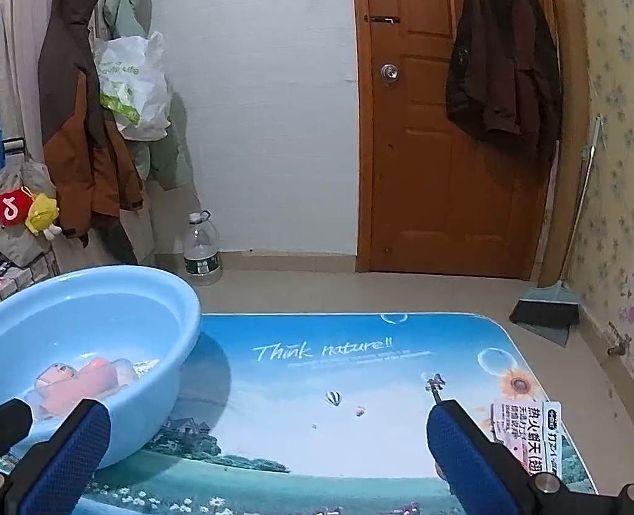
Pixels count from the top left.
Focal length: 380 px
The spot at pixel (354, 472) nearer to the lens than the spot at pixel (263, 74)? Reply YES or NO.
YES
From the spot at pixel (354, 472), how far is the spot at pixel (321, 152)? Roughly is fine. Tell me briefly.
Close to 145 cm.
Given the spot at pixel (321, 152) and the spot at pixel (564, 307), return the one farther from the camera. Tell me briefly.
The spot at pixel (321, 152), I'd say.
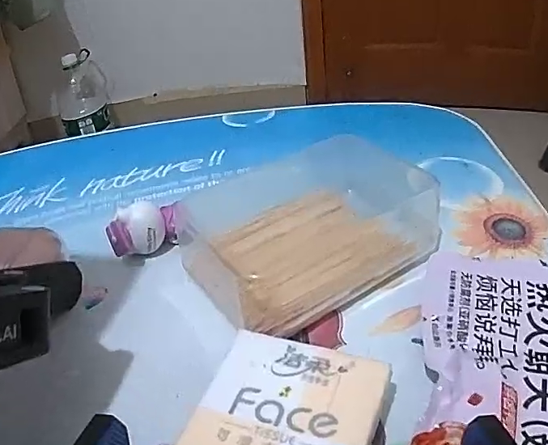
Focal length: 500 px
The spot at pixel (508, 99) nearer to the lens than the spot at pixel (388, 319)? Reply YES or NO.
NO
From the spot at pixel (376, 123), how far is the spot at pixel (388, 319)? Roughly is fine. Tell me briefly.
Close to 16 cm.
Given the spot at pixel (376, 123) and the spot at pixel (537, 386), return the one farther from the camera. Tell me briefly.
The spot at pixel (376, 123), I'd say.
